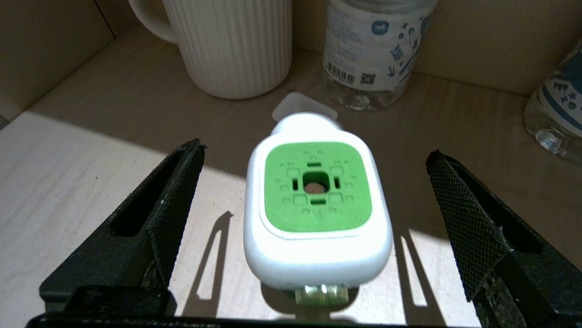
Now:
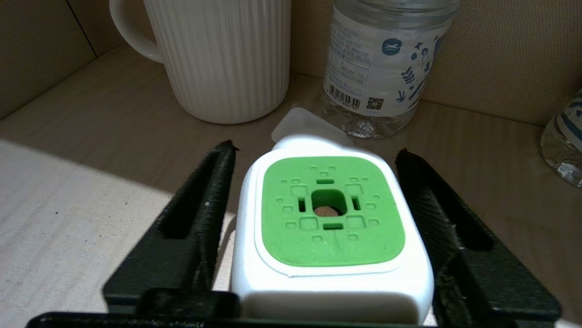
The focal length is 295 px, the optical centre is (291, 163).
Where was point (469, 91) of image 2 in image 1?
[461, 64]
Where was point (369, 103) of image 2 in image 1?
[362, 78]
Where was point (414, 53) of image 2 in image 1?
[401, 32]
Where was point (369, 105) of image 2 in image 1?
[362, 81]
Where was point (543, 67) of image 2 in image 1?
[529, 40]
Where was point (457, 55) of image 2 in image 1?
[449, 30]
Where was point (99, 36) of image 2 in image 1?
[116, 17]
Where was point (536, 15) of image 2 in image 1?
out of view
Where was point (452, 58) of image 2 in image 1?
[444, 33]
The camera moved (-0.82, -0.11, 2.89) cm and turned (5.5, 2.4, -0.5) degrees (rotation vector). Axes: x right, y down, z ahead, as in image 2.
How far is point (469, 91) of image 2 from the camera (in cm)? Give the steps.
In image 1: (461, 64)
Lens distortion: small
Corrected for the turn = (461, 64) rotated by (-5.5, -2.4, 0.5) degrees = (441, 98)
Shift in x = 441 - 469 = -28 px
Pixels from centre = 441 - 291 = 150 px
Depth = (focal length * move right - pixels from centre * move ahead) / shift = (295 * (-0.82) - 150 * 2.89) / (-28) = (-241.9 - 433.5) / (-28) = -675.4 / (-28) = 24.1 cm
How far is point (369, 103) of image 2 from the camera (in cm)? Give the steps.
In image 1: (362, 78)
Lens distortion: small
Corrected for the turn = (362, 78) rotated by (-5.5, -2.4, 0.5) degrees = (348, 109)
Shift in x = 348 - 369 = -21 px
Pixels from centre = 348 - 291 = 57 px
Depth = (focal length * move right - pixels from centre * move ahead) / shift = (295 * (-0.82) - 57 * 2.89) / (-21) = (-241.9 - 164.73) / (-21) = -406.63 / (-21) = 19.4 cm
